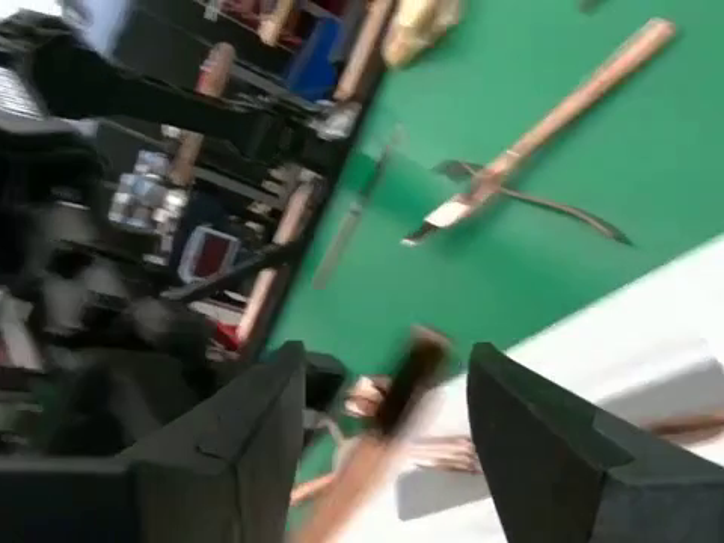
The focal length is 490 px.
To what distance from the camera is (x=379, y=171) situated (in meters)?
0.574

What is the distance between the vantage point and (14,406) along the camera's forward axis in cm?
12.8

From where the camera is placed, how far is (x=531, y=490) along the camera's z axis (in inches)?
2.99

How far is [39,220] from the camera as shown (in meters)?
0.203

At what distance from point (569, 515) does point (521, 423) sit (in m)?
0.015

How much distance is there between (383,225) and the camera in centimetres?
51.6

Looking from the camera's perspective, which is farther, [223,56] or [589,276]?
[223,56]

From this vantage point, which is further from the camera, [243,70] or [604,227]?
[243,70]

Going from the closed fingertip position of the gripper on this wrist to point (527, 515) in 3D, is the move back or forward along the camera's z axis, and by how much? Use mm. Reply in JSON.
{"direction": "back", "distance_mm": 32}

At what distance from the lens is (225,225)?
9.021 feet

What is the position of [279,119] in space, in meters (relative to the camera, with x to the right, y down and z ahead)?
(-0.106, -0.195, 0.625)

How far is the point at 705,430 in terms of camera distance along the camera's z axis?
194mm

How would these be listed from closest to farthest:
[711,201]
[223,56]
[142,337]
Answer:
[142,337] < [711,201] < [223,56]

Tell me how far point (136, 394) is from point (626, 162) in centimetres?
27.3

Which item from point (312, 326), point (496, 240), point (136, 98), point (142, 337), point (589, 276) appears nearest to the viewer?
point (142, 337)

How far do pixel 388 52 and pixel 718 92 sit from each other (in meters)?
0.428

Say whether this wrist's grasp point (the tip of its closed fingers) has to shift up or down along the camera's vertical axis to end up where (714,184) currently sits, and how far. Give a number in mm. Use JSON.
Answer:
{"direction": "up", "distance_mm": 59}

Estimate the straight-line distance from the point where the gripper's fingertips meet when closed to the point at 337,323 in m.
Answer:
0.432

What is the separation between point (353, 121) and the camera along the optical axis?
668mm

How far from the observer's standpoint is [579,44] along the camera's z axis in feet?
1.125

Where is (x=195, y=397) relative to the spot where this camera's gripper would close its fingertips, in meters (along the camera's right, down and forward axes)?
(-0.052, 0.016, 0.024)

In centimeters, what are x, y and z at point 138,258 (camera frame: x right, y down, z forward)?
(-9.4, -0.5, 20.0)

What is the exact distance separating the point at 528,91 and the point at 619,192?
5.40 inches

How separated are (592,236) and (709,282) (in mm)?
109

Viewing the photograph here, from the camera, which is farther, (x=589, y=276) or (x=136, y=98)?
(x=136, y=98)

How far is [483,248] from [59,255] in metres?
0.274

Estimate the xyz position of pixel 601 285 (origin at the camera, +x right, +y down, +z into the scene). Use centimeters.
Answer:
(12.7, 0.8, 26.5)
